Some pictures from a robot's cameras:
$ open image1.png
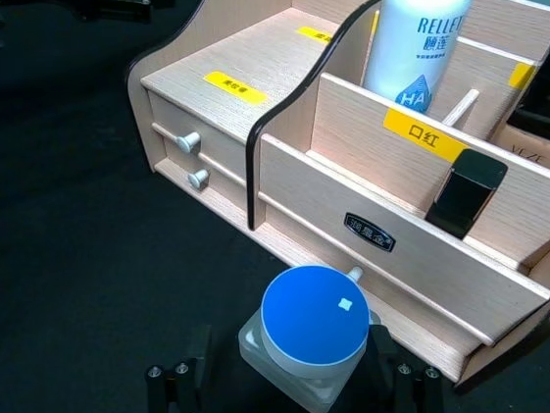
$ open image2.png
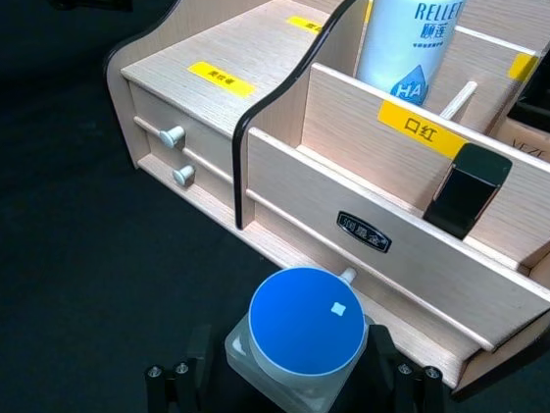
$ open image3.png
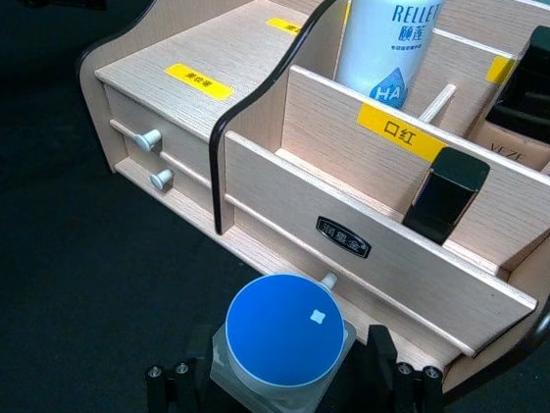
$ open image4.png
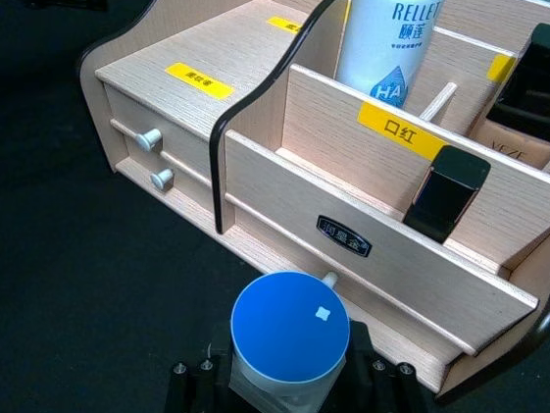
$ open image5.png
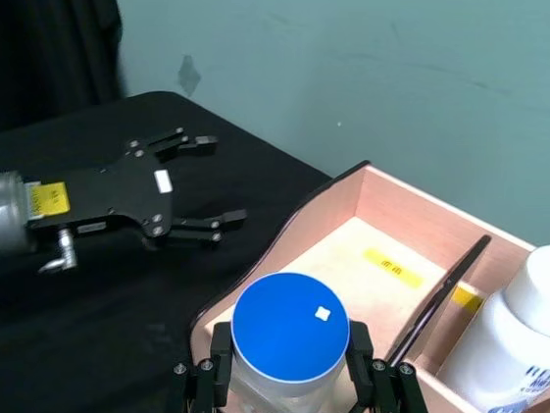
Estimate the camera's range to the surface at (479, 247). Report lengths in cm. 26.0
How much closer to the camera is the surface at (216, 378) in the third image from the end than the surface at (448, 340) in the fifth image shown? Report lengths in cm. 7.8
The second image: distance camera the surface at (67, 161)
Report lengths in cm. 31.1
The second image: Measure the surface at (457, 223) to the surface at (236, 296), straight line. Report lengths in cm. 13.7
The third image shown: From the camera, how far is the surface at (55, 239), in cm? 25.7
